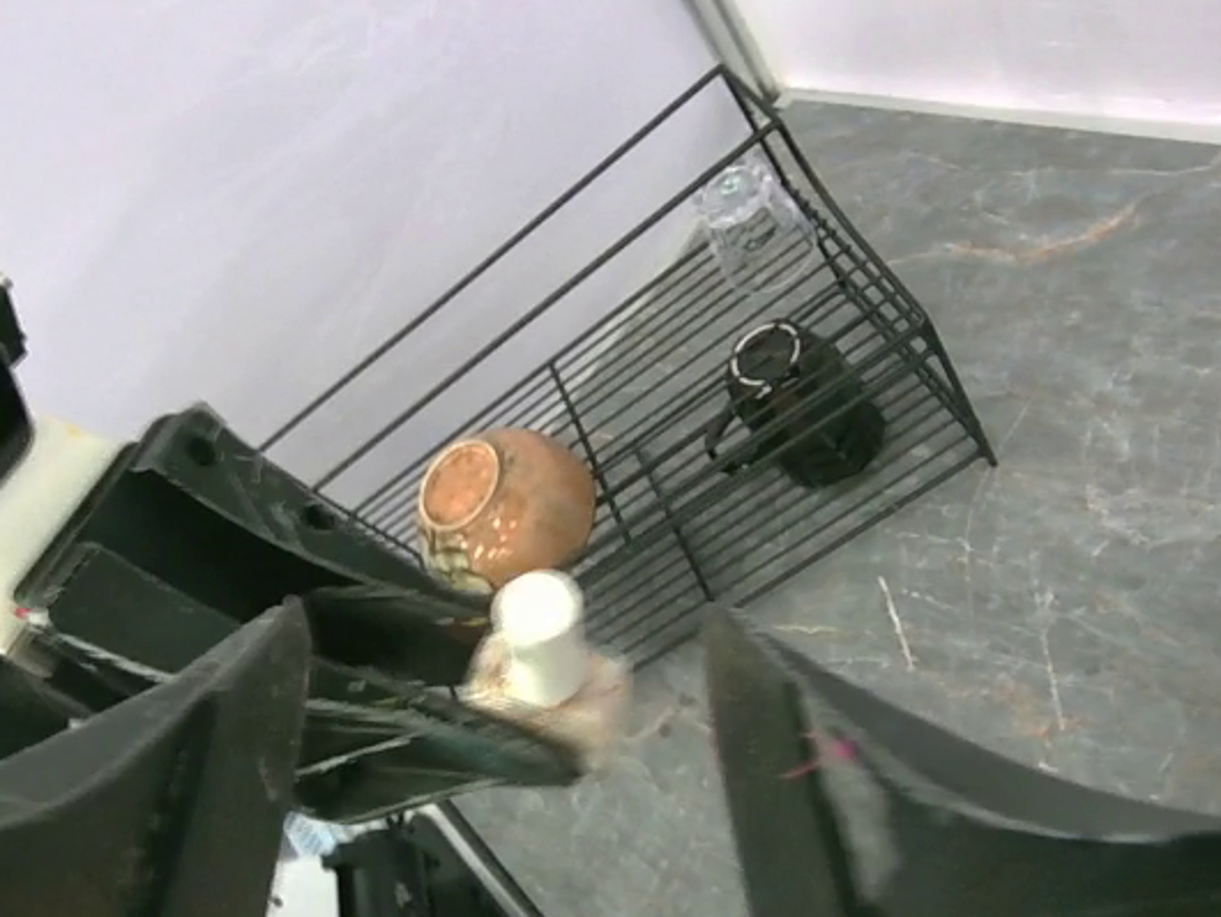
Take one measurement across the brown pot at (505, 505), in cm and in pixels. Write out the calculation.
True size ≈ 11.8 cm
Opposite edges: (420, 534), (590, 476)
Apparent size = √((590 - 420)² + (534 - 476)²) = 180 px
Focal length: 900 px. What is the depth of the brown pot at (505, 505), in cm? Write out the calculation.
Distance from the camera = focal length × true size / apparent size = 900 × 11.8 / 180 = 59.0 cm
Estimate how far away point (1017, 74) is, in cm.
69.6
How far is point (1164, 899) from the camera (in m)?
0.048
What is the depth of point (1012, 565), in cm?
56.2
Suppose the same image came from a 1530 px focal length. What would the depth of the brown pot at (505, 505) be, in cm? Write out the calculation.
Distance from the camera = focal length × true size / apparent size = 1530 × 11.8 / 180 = 100.3 cm
